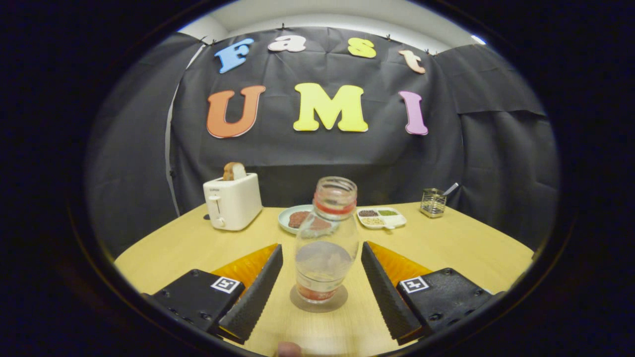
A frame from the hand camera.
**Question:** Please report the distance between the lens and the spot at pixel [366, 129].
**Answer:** Approximately 27.6 in.

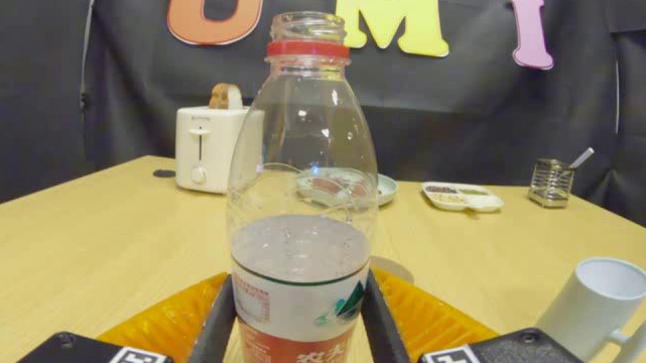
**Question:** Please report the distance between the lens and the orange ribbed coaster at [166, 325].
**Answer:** Approximately 3.9 in.

